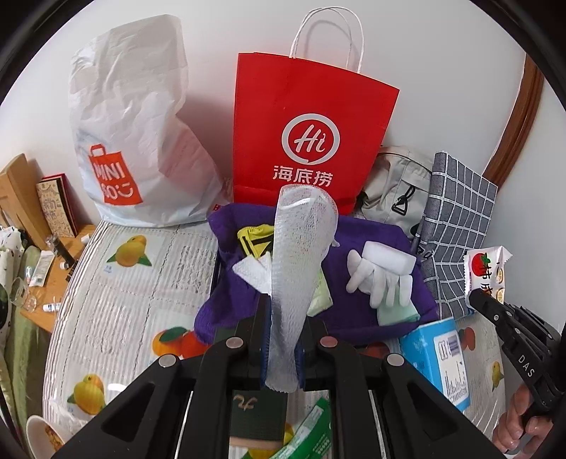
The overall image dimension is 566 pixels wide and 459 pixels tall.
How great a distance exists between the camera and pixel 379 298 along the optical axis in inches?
11.32

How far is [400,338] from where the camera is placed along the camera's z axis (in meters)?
0.270

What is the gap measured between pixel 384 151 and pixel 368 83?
155mm

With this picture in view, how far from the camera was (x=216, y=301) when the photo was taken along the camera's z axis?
0.806 feet

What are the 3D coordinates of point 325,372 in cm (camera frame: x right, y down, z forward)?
(1.7, 4.6, 6.8)

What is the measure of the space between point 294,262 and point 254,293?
198 millimetres

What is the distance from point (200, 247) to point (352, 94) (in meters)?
0.319

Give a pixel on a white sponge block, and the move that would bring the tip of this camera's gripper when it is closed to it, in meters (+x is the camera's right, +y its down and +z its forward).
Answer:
(389,258), offset (0.166, -0.015, 0.166)

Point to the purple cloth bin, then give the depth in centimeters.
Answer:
[354, 318], 28.8 centimeters

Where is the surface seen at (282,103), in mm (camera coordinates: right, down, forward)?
(4, -188, 243)

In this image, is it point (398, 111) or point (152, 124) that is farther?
point (398, 111)

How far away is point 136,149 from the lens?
0.194 meters

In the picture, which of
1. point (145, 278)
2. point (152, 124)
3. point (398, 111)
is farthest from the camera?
point (398, 111)

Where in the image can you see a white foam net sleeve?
(301, 268)

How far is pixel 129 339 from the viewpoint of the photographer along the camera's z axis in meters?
0.217

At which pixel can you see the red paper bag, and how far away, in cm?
[311, 134], 27.8 cm

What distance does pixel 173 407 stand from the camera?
5.0cm

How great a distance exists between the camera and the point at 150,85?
0.503 feet

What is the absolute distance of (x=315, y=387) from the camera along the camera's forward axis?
6.6 centimetres

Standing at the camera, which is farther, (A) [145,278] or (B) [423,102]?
(B) [423,102]

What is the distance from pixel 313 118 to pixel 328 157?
69mm
